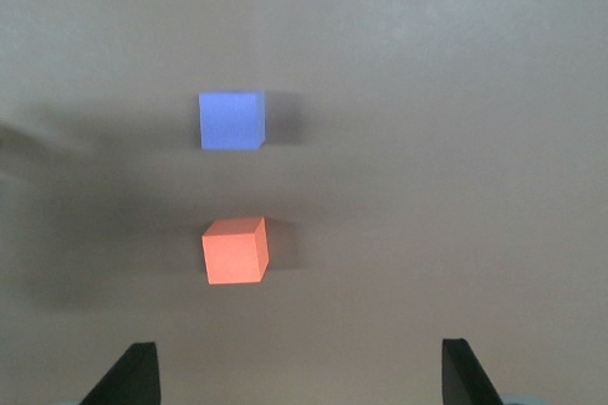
The lateral move that lines the hand up with the orange block is 9.8 cm left.
Along the tool axis, the orange block sits beyond the tool tip by 38.1 cm.
